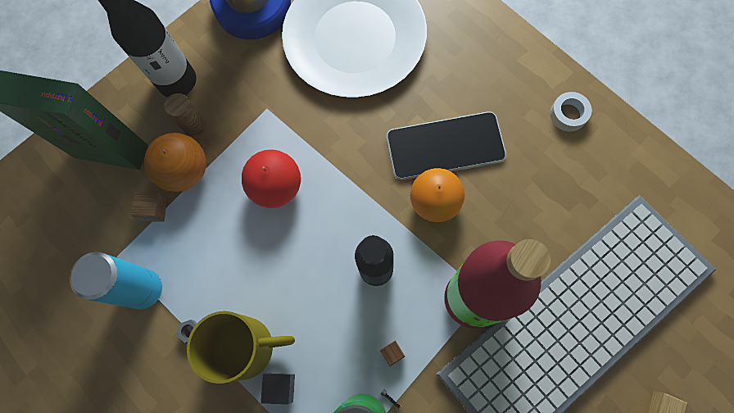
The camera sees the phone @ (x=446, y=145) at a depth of 76 centimetres.
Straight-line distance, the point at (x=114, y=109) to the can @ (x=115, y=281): 32 centimetres.
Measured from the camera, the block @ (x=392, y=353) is 67 centimetres away.
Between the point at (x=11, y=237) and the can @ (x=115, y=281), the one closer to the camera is the can @ (x=115, y=281).
